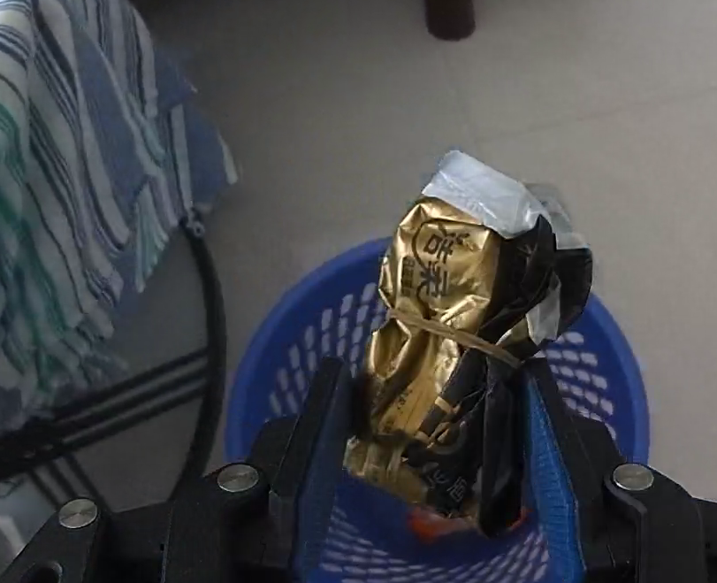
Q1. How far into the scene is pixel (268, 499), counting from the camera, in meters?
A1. Close to 0.080 m.

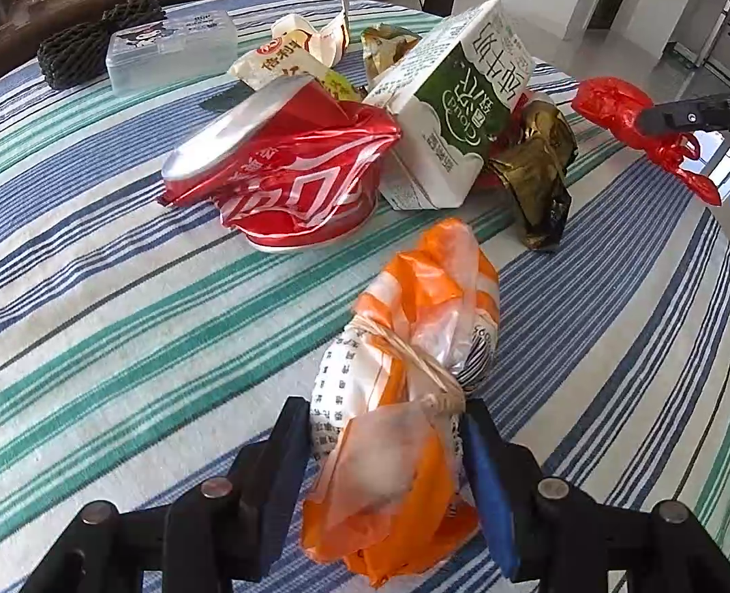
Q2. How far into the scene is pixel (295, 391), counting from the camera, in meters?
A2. Close to 0.132 m.

